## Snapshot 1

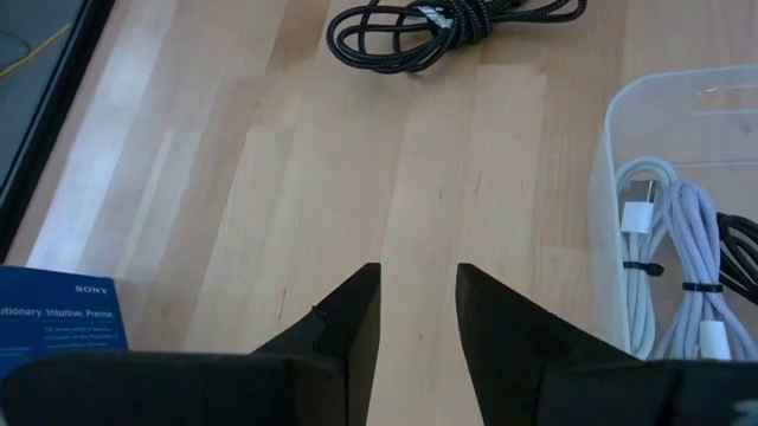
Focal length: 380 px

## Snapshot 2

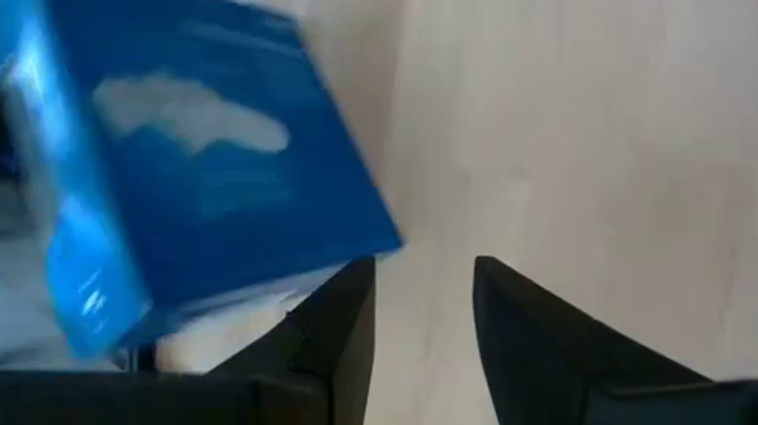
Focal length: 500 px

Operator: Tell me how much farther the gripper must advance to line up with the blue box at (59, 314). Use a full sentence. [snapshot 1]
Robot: Moving straight along its axis, the tool tip reaches the level of the blue box at (59, 314) after 13.5 cm.
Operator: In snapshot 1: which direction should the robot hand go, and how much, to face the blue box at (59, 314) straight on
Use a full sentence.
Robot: Centering the claw on the blue box at (59, 314) means moving it 24.2 cm left and 10.3 cm down.
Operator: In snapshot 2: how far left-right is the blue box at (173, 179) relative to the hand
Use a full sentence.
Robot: Measured left/right from the fingertips, the blue box at (173, 179) sits 9.8 cm left.
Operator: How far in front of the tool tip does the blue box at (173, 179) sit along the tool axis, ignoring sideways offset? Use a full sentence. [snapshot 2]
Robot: Ignoring sideways offset, the blue box at (173, 179) is ahead of the fingertips along the gripper's pointing direction by 10.8 cm.
